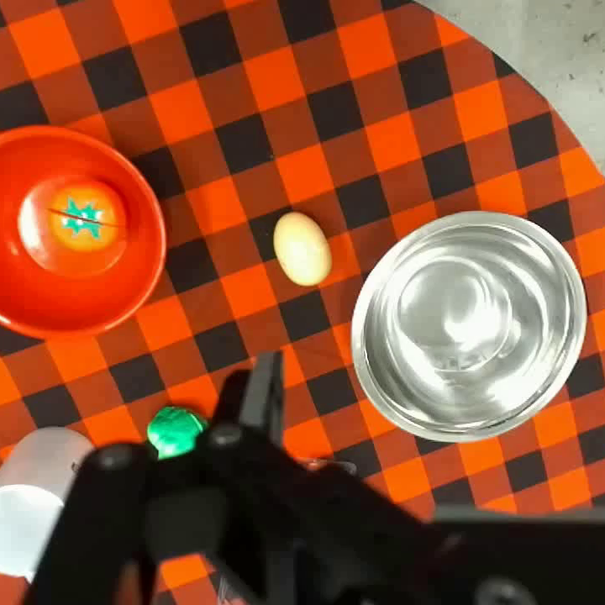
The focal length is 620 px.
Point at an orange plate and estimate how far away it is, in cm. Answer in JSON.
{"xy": [48, 303], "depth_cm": 50.7}
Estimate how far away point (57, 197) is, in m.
0.471
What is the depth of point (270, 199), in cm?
52.7
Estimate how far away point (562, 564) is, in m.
0.088
